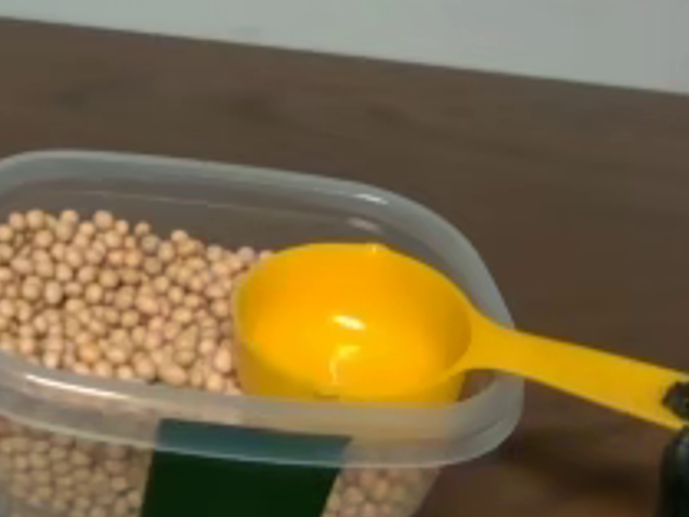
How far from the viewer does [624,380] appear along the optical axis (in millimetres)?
292

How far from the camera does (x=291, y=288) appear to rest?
12.43 inches

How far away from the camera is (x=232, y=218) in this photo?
0.346 m

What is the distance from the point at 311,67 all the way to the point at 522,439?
29.7cm

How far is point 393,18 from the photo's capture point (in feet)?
2.090

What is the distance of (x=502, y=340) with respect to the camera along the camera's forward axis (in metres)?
0.295

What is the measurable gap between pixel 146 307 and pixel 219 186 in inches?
2.24

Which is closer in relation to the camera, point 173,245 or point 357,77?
point 173,245

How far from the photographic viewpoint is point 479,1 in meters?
0.644

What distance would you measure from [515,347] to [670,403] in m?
0.038

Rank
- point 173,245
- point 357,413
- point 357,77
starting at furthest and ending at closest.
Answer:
point 357,77 > point 173,245 > point 357,413

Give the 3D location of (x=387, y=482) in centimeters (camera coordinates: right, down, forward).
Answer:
(0.9, 5.7, 28.8)

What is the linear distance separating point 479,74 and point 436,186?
152mm

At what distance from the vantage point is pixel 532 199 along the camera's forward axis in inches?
21.29

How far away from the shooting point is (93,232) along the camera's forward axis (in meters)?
0.326

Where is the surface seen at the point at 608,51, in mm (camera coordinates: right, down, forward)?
(151, -124, 681)

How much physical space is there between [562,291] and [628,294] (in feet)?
0.095

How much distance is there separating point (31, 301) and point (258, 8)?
356mm

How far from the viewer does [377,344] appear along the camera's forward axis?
313 mm

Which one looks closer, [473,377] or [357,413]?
[357,413]

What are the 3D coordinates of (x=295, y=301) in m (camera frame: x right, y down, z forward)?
(-0.015, 0.012, 0.315)

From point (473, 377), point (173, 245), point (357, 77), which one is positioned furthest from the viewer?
point (357, 77)
